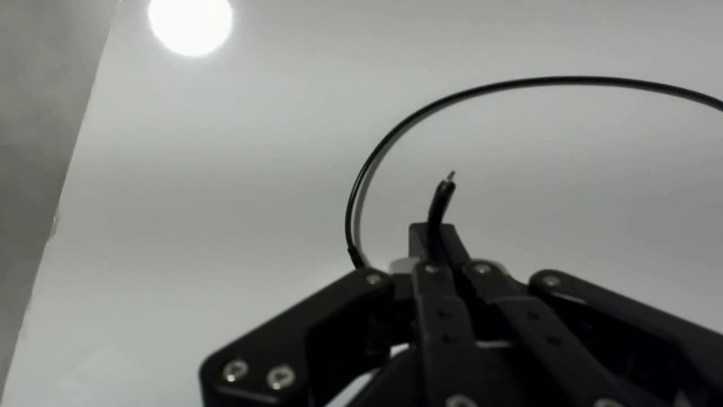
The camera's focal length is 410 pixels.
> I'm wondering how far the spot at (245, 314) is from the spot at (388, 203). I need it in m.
0.115 m
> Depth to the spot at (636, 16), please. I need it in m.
0.271 m
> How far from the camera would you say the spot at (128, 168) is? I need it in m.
0.262 m
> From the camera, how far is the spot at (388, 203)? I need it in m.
0.266 m
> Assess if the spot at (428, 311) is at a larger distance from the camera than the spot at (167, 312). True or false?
false
